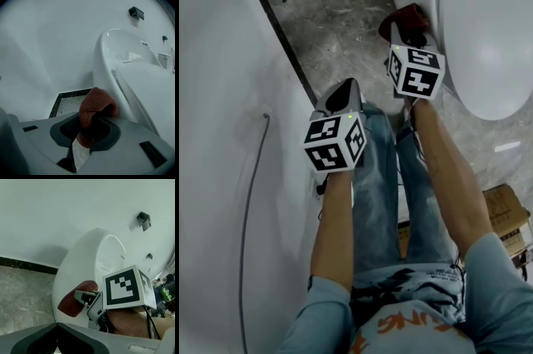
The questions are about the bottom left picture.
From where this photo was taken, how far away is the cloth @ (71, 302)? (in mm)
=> Its depth is about 233 mm.
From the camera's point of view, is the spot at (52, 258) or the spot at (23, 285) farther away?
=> The spot at (52, 258) is the more distant one.
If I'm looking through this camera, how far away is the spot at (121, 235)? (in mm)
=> That's 915 mm.
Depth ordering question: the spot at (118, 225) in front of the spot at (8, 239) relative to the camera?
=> no
